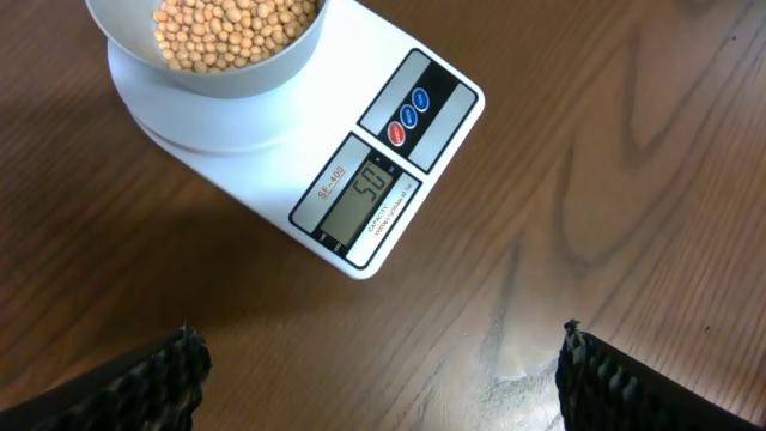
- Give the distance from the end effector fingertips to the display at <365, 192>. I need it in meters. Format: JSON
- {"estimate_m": 0.150}
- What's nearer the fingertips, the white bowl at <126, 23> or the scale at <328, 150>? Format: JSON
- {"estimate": "scale"}
